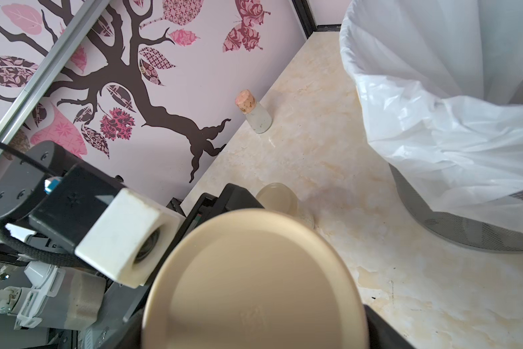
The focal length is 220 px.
Can you see if the white bag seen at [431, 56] is left of the fingertips?
(A) No
(B) Yes
(A)
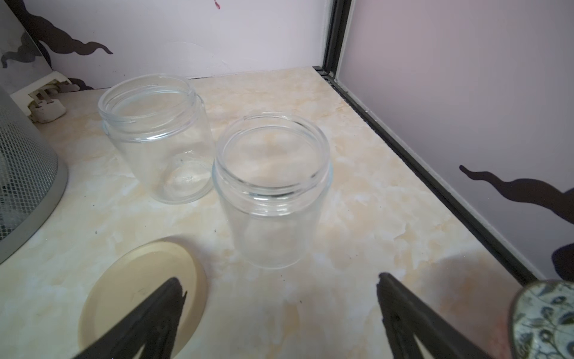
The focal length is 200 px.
Can you see if the jar seen at [178, 137] is left of the fingertips?
(A) No
(B) Yes
(B)
